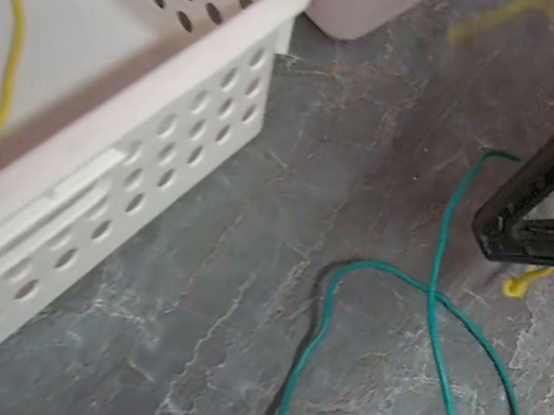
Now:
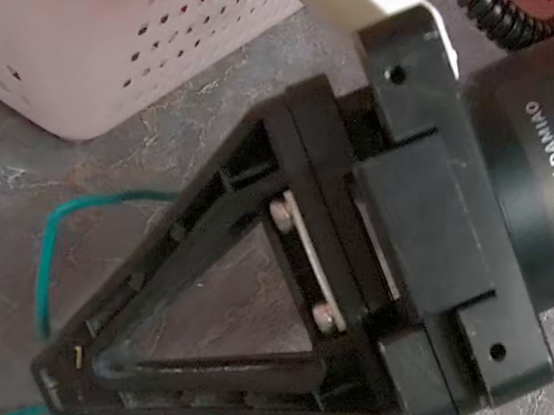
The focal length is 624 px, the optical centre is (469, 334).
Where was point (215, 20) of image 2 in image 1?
out of view
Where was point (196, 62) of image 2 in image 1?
out of view
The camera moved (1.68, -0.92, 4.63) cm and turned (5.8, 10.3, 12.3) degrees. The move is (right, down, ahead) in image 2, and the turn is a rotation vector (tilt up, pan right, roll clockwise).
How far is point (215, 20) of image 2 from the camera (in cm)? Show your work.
In image 1: out of view, so can't triangulate
Estimated depth ≈ 27.3 cm
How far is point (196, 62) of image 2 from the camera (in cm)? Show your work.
In image 1: out of view, so can't triangulate
Estimated depth ≈ 29.1 cm
